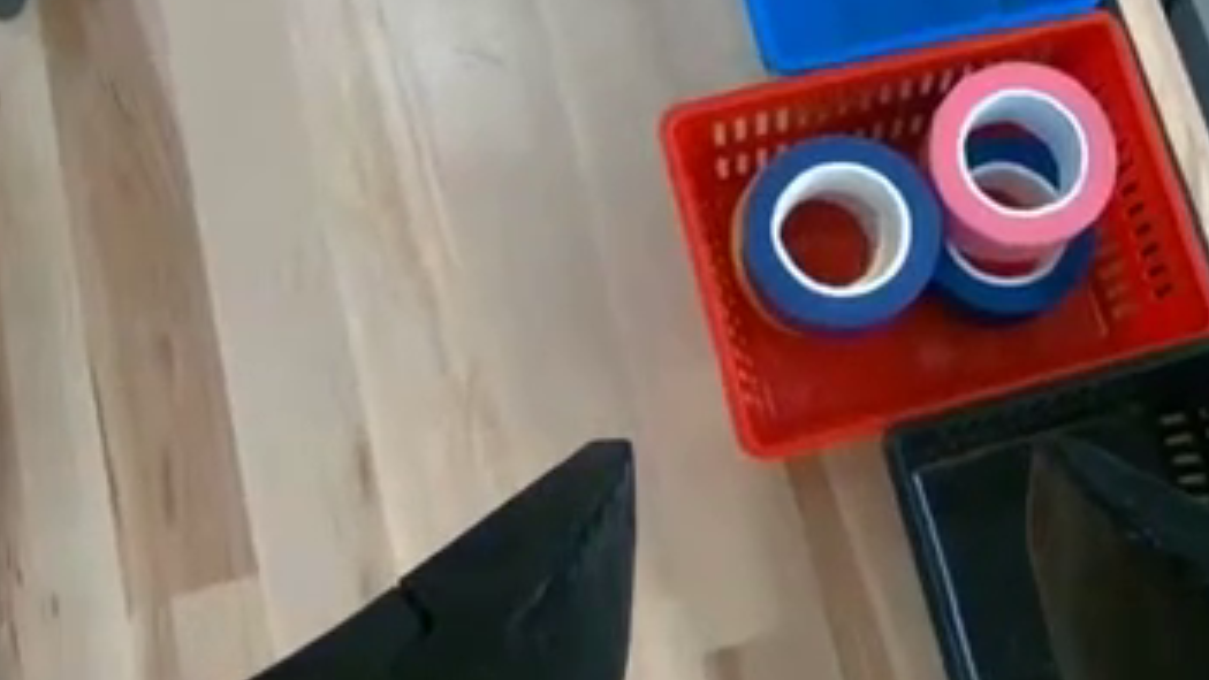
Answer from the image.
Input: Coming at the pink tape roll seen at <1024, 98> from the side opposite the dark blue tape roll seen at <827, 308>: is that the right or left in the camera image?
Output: right
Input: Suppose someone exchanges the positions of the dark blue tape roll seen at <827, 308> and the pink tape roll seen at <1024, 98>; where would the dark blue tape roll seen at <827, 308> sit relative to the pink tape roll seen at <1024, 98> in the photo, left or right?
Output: right
